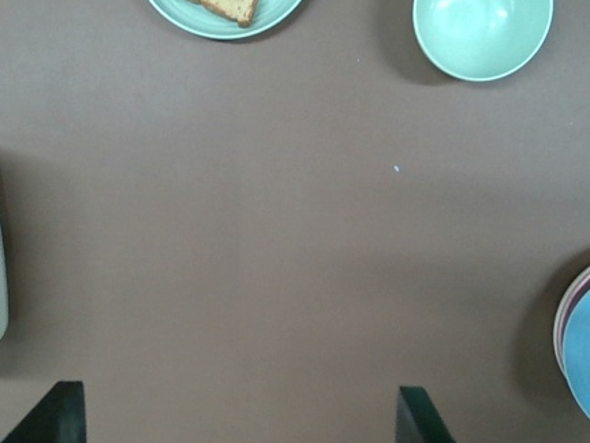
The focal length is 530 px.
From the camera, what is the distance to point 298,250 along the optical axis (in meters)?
0.606

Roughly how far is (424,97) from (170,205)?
0.305m

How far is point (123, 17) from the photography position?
1.822 ft

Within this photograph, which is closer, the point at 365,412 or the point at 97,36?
the point at 97,36

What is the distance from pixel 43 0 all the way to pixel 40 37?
38 millimetres

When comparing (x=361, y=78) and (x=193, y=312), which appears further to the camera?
(x=193, y=312)

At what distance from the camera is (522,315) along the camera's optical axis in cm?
62.3

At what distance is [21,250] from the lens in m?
0.602

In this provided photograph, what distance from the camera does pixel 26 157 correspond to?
58.2 centimetres

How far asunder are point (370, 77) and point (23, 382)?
0.545 meters

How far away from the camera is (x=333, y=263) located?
1.998 ft

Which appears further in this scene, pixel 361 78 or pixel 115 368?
pixel 115 368

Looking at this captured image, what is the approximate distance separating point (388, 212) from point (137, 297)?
12.05 inches

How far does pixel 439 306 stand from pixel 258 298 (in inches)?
8.23

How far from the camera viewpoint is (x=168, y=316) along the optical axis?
24.33 inches

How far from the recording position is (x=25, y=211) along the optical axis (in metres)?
0.594

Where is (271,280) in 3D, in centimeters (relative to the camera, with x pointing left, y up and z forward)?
(2.8, -6.8, 61.2)

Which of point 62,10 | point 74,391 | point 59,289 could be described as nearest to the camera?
point 74,391

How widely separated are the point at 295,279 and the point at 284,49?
0.255 meters

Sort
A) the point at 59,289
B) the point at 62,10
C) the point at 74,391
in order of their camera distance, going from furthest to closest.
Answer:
1. the point at 59,289
2. the point at 62,10
3. the point at 74,391

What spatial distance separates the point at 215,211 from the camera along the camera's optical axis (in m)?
0.596

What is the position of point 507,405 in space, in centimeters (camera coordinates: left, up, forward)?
(-25.4, -22.0, 64.4)

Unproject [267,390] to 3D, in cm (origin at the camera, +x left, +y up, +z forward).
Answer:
(3.4, -20.2, 63.6)
